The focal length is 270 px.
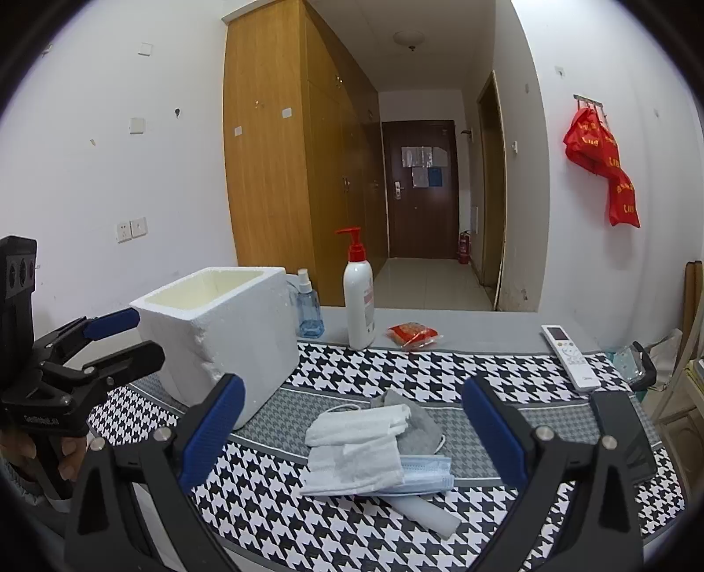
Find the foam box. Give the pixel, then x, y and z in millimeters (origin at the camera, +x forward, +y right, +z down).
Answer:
(220, 335), at (260, -140, 38)

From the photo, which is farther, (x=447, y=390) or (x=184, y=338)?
(x=447, y=390)

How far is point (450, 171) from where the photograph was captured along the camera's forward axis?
10.769ft

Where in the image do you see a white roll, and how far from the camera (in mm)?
(431, 515), 169 mm

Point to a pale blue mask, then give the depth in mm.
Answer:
[425, 473], 198 mm

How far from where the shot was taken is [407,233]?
3.808 meters

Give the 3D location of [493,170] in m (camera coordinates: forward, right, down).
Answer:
(2.187, 1.392, -1.276)

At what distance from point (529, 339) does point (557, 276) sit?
0.991m

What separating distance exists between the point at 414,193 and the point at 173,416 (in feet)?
12.576

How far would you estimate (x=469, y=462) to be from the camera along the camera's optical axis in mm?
225

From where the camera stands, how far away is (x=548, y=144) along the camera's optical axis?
0.855 m

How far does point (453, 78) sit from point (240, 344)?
378.8 centimetres

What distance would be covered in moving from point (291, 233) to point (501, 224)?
2.079 meters

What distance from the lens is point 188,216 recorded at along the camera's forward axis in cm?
125.5

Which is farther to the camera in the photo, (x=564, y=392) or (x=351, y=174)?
(x=351, y=174)

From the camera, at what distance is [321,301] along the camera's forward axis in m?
1.692

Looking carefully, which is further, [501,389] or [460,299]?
[460,299]

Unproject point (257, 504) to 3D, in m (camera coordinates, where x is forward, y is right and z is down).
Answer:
(0.194, -0.093, 0.201)

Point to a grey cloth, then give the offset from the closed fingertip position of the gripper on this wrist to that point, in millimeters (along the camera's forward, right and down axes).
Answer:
[416,423], offset (135, 68, 97)

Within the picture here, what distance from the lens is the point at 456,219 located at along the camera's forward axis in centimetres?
352.6

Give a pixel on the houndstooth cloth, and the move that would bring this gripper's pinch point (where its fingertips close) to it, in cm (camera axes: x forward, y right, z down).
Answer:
[273, 502], offset (7.0, -7.8, 16.1)

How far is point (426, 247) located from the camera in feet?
12.453
